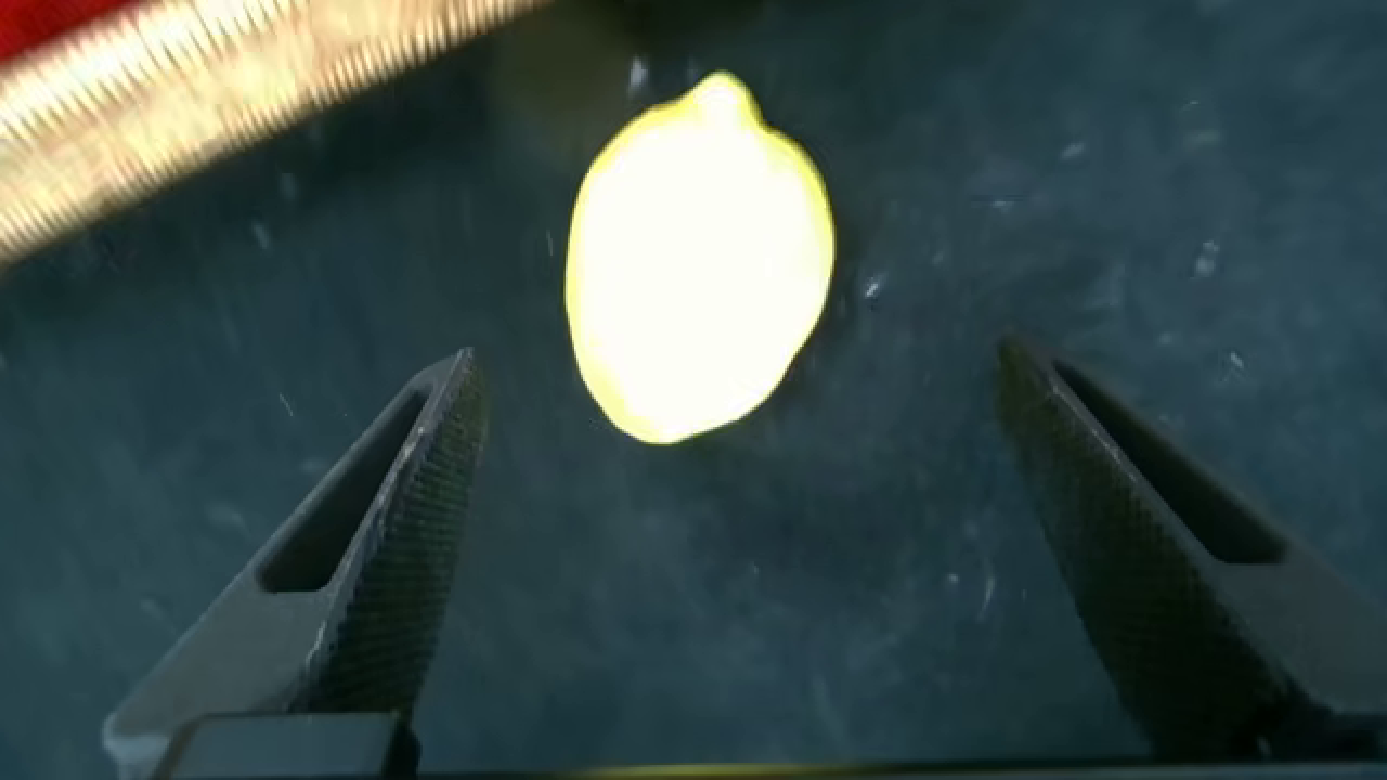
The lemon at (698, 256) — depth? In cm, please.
15.3
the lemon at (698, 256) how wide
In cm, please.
7.3
